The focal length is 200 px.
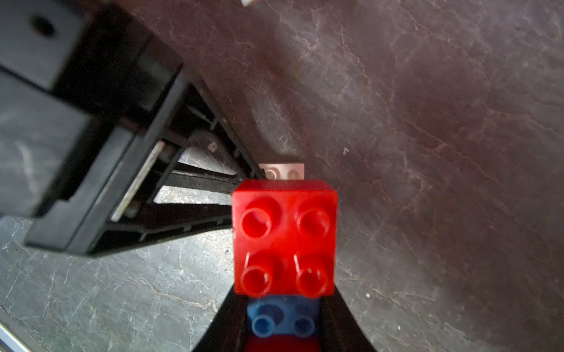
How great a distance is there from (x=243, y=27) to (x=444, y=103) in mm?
165

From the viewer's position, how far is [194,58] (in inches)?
5.92

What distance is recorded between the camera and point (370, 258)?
0.16 meters

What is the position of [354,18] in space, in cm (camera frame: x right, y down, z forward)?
(5.8, -10.9, 15.0)

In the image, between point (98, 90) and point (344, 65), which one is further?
point (344, 65)

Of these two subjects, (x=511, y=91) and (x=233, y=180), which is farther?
(x=511, y=91)

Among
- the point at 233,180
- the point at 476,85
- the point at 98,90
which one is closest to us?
the point at 98,90

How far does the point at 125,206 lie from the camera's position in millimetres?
62

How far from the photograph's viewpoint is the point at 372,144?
0.514ft

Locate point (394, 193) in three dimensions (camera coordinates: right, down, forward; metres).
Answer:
(0.093, 0.016, 0.160)

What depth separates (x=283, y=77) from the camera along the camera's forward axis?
0.15 metres

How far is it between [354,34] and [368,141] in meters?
0.08

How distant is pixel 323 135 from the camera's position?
156 mm

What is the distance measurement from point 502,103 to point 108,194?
9.93 inches

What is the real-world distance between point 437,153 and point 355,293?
4.92 inches

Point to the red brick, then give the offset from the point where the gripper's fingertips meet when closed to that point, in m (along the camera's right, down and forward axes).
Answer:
(284,238), offset (0.001, -0.032, -0.035)

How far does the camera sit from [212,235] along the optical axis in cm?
16.0

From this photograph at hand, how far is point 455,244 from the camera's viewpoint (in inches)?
6.43
